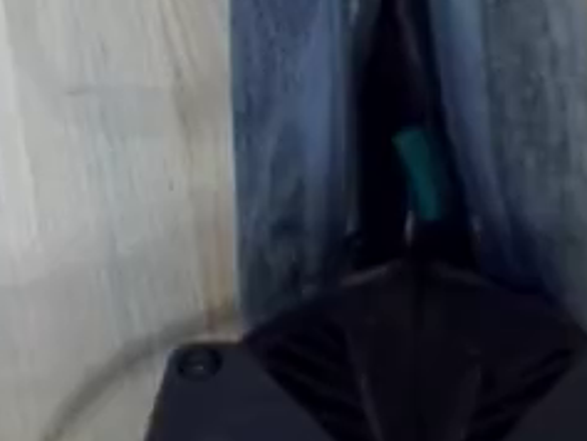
Estimate the distance between the camera and the point at (271,38).
Approx. 8.0 inches.

Please determine whether the point at (266,246) is closer to the camera than the point at (38,410). Answer yes or no.
Yes.

does the point at (303,169) sit closer to the lens than the point at (157,13) does
Answer yes or no.
Yes.

